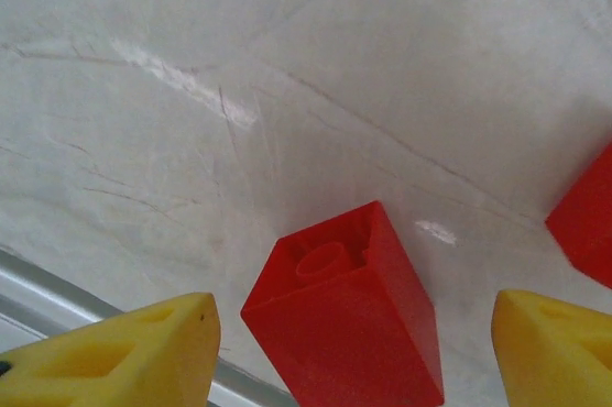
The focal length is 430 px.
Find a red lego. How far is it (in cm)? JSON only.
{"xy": [347, 308], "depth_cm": 9.0}
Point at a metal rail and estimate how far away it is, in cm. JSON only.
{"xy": [44, 294], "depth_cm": 13.6}
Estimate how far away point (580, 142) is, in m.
0.102
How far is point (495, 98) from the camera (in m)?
0.101
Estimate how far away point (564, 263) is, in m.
0.113
